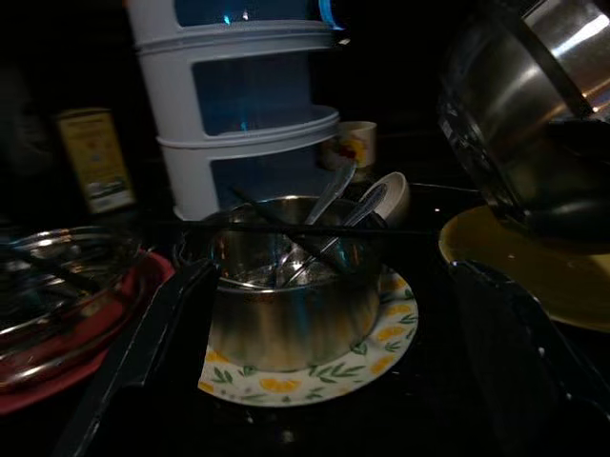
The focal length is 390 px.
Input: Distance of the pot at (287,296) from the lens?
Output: 23.4 cm.
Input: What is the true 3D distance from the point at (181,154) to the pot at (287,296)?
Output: 27.6 cm.
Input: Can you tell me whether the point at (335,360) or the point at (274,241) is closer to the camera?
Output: The point at (335,360).
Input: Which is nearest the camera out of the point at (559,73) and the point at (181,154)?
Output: The point at (559,73).
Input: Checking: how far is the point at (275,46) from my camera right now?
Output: 39.5 cm.
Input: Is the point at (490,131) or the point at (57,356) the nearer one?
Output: The point at (490,131).
